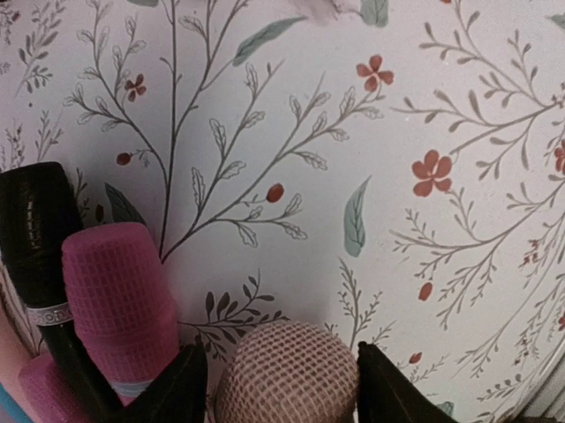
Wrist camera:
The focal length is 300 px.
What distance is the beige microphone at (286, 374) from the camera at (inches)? 2.9 in
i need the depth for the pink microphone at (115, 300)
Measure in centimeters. 9.1 cm
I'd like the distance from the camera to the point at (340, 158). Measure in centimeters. 11.4 cm
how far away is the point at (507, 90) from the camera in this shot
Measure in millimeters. 99 mm
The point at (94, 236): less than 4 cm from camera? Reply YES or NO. NO
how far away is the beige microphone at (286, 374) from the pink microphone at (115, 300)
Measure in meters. 0.063 m
